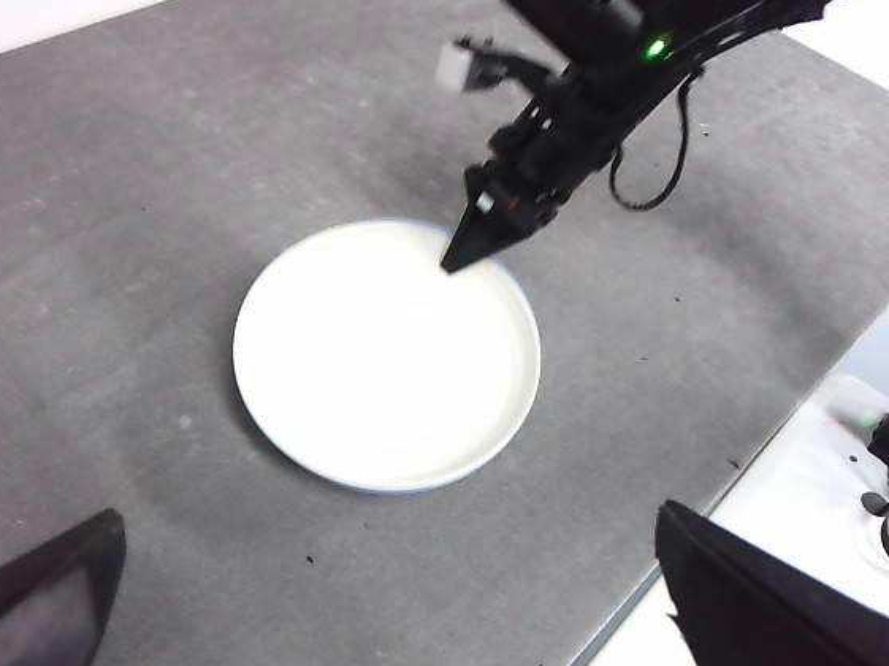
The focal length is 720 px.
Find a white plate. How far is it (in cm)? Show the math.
Pixel: (387, 368)
Endpoints: (260, 276), (512, 435)
Size in the image = √((512 − 260)² + (435 − 276)²) = 298 px
Physical size ≈ 21.5 cm
Distance = focal length × physical size / size in the image = 720 × 21.5 / 298 = 51.9 cm
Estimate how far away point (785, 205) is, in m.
0.723
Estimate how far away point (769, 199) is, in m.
0.726
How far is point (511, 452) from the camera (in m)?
0.518
